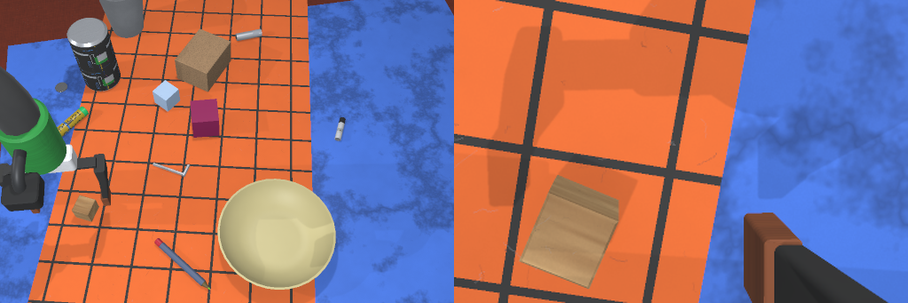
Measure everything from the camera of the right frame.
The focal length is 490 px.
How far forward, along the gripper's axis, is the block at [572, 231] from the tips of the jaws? 2.0 cm in the pointing direction.
